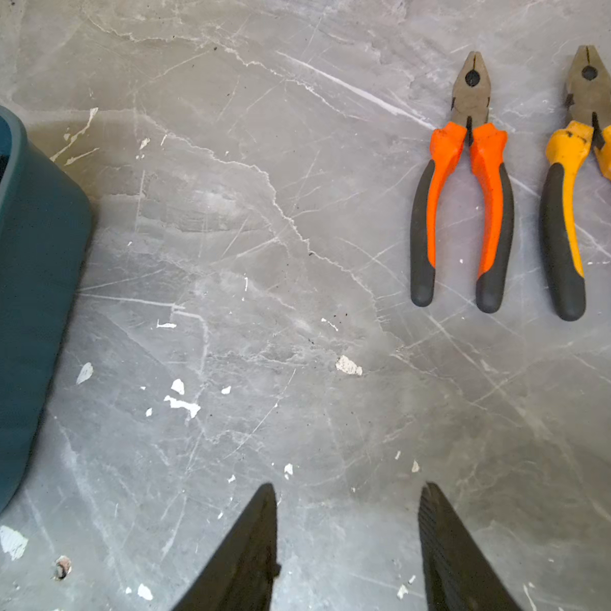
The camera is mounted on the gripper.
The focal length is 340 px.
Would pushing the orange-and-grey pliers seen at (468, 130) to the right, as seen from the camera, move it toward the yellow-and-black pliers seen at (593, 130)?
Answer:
Yes.
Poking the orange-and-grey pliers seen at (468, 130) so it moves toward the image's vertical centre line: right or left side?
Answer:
Right.
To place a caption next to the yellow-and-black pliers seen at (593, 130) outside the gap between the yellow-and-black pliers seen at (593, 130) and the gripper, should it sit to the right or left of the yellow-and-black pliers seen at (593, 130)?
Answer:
Right.
